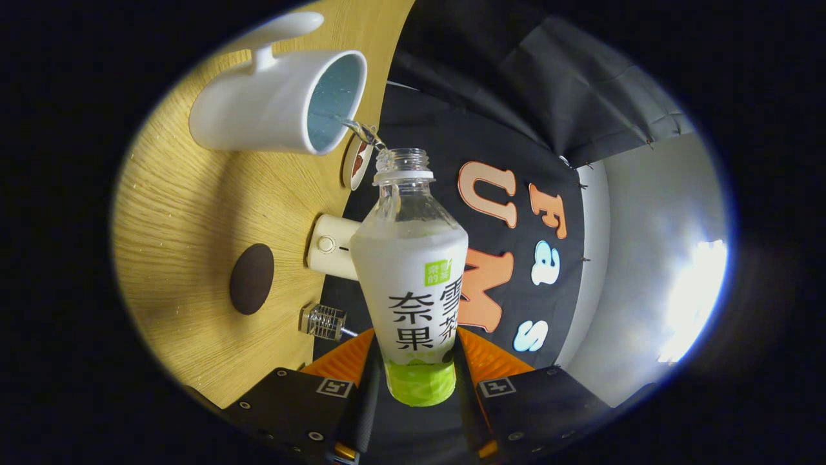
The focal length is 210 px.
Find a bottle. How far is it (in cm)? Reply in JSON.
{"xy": [408, 243], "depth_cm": 7.9}
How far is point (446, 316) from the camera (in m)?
0.097
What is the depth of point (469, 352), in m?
0.099
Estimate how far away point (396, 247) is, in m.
0.079
